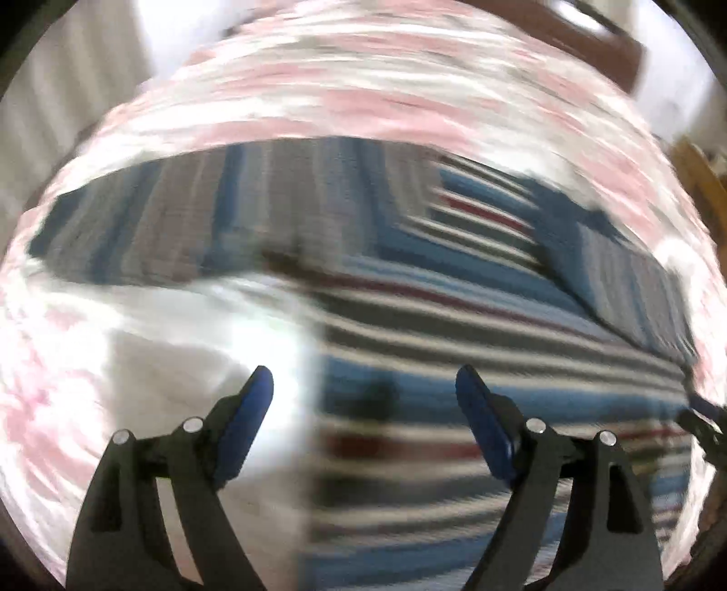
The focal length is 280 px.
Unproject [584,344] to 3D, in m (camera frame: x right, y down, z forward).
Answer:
(0.196, 0.040, 0.191)

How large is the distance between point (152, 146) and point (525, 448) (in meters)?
0.413

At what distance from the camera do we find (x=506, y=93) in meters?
0.415

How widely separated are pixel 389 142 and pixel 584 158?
429 millimetres

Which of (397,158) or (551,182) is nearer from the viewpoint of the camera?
(397,158)

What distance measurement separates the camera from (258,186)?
213 mm

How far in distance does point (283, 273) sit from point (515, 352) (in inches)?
6.78

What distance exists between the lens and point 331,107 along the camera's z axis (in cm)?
28.7

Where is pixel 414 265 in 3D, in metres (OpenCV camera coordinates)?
(0.035, -0.024, 0.193)

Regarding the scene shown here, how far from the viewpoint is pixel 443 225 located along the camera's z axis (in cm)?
21.7

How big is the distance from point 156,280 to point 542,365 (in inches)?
11.47

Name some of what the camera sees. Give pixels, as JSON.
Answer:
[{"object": "dark wooden headboard", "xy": [591, 41]}]

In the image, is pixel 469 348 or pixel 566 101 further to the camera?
pixel 566 101

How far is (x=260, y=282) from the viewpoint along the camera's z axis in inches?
6.93

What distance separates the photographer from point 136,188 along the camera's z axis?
19.4cm

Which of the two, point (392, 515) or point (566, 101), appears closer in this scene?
point (392, 515)

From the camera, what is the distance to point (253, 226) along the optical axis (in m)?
0.195

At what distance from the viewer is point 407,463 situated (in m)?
0.137
